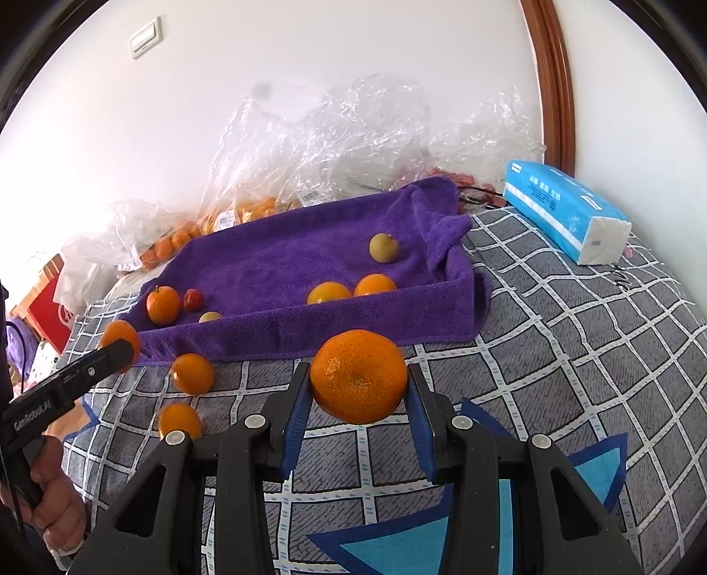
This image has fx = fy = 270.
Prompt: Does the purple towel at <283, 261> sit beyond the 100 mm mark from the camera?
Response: Yes.

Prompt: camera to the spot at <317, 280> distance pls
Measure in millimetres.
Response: 254

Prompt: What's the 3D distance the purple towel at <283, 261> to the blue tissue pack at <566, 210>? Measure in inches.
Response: 12.0

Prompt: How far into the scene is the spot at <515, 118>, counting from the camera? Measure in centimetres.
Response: 30.6

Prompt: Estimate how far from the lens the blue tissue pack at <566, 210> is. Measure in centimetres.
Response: 19.6

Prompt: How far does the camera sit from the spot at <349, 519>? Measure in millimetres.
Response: 97

